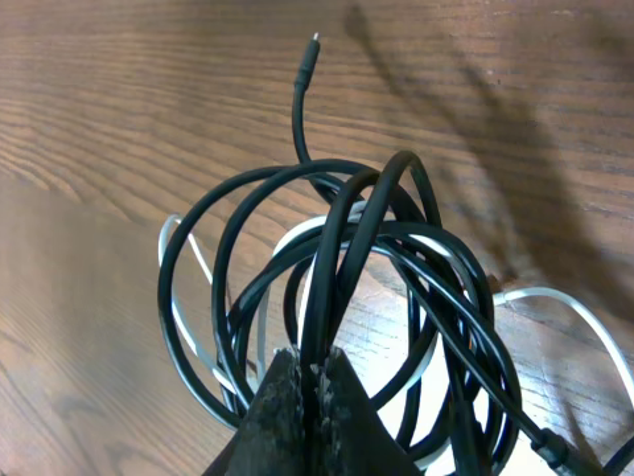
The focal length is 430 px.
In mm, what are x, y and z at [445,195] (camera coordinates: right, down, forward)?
(58, -19, 196)

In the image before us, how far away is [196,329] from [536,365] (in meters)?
0.212

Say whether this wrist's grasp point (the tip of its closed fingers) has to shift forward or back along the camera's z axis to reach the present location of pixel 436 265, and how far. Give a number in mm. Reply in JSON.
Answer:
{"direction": "forward", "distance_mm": 45}

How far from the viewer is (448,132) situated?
0.636ft

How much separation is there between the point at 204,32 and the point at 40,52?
0.228 meters

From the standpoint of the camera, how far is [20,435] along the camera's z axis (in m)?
0.485

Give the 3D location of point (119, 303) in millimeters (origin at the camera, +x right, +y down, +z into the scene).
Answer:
(-164, 54, 348)

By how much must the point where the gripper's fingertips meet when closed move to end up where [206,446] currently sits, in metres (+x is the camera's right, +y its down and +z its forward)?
(-0.075, 0.114, 0.206)

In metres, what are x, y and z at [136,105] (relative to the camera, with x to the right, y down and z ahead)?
(-0.136, -0.100, 0.316)

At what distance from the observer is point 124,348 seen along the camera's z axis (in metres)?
0.350

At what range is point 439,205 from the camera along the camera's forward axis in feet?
0.650

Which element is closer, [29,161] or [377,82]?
[377,82]

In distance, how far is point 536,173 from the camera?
0.176 m

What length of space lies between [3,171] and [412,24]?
46.8cm

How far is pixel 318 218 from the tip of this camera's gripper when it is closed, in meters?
0.129

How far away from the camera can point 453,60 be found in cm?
19.0

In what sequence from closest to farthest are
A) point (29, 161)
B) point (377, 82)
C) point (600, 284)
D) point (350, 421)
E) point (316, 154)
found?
1. point (350, 421)
2. point (600, 284)
3. point (377, 82)
4. point (316, 154)
5. point (29, 161)

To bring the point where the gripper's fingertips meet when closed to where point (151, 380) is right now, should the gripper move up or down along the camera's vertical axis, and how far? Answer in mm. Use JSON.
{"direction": "down", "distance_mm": 78}

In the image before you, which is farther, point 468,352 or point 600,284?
point 600,284

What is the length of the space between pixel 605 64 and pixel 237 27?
0.193m

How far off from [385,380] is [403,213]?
10.8cm

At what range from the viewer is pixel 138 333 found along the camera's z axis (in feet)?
1.106

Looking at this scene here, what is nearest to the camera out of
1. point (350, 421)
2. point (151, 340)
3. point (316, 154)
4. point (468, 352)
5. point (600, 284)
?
point (350, 421)

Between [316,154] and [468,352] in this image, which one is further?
[316,154]

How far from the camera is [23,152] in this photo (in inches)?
16.78

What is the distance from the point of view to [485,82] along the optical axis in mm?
184

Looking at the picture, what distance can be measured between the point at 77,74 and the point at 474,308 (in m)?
0.378
